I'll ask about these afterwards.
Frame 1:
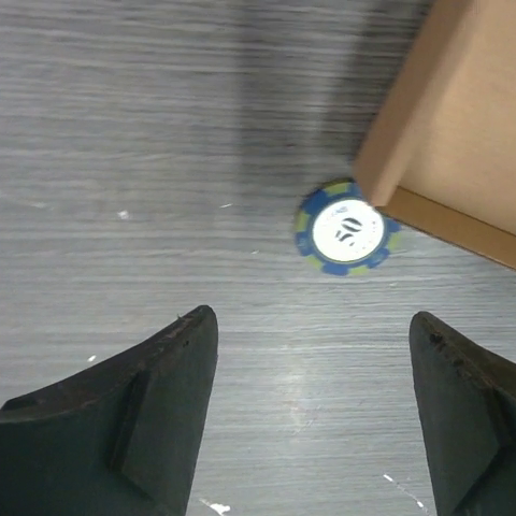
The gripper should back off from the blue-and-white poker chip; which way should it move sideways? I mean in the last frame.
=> left
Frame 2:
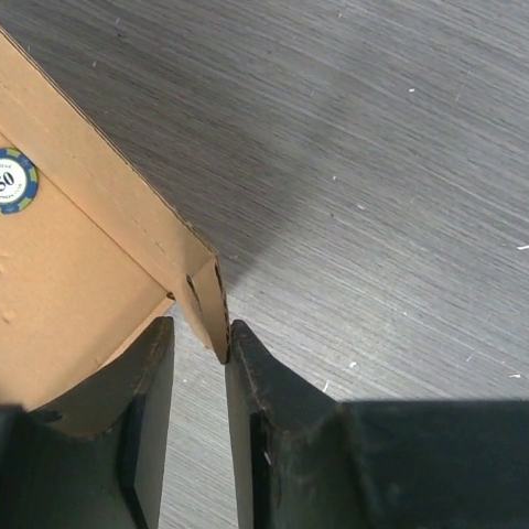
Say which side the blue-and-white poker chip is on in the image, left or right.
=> left
